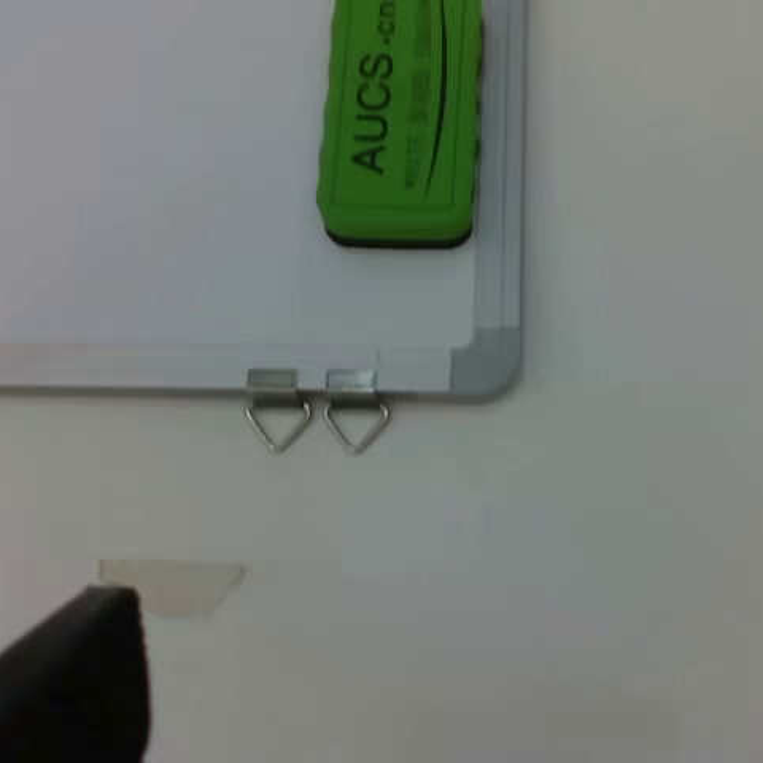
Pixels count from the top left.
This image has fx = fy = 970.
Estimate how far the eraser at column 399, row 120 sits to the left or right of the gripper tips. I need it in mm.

12 millimeters to the left.

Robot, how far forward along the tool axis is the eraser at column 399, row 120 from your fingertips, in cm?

Around 28.4 centimeters.

